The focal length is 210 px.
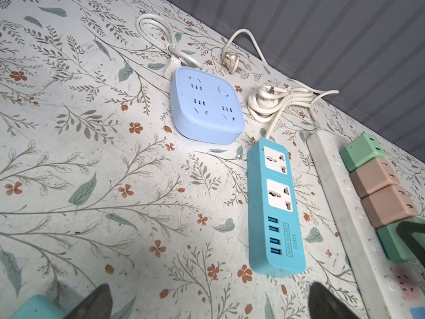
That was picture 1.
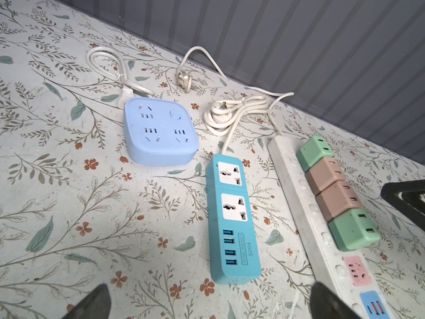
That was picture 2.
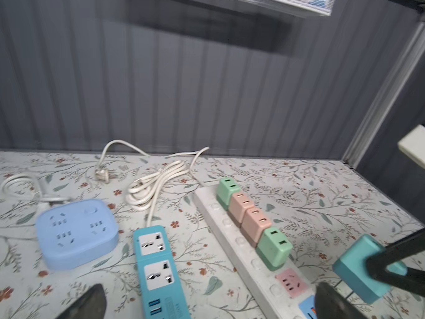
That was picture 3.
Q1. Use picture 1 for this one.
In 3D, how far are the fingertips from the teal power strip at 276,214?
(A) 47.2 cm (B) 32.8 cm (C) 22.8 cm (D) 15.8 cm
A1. D

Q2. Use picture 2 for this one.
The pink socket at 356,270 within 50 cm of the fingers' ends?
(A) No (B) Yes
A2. B

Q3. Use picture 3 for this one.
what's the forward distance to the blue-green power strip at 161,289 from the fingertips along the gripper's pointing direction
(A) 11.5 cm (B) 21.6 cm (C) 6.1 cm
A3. A

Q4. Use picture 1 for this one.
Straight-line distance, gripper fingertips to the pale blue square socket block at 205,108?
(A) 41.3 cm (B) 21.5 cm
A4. B

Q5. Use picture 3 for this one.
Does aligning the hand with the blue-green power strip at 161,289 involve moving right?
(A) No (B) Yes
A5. A

